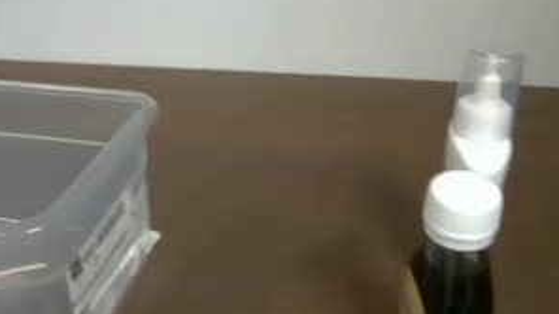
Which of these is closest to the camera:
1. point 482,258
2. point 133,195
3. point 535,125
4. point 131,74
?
point 482,258

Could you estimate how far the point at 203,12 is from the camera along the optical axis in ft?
2.033

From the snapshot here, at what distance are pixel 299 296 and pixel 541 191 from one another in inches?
8.20

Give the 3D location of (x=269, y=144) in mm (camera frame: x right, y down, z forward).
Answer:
(-7, -10, 507)

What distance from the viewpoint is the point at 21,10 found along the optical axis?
646 mm

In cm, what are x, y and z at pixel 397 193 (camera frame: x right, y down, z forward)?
(8.6, 2.7, 44.1)

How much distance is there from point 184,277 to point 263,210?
0.081 meters

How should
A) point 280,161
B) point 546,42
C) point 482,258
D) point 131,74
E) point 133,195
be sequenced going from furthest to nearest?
point 131,74
point 546,42
point 280,161
point 133,195
point 482,258

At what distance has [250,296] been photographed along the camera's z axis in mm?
355

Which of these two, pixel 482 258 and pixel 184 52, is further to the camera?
pixel 184 52

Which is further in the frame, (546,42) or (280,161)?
(546,42)

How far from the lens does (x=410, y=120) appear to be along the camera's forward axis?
0.542 m

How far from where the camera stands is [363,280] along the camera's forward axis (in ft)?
1.194

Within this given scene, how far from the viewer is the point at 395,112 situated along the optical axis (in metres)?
0.554

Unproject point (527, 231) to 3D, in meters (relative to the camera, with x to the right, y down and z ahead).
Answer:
(0.167, 0.050, 0.401)

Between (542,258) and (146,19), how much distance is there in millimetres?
443

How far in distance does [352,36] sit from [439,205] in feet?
1.309

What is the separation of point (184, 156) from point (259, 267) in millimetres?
150

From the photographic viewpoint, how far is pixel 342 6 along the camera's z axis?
1.958ft

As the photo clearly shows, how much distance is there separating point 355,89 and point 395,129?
86 millimetres

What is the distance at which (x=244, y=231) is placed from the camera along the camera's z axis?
0.406m

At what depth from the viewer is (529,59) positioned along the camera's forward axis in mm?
595

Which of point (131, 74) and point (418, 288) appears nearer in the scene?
point (418, 288)
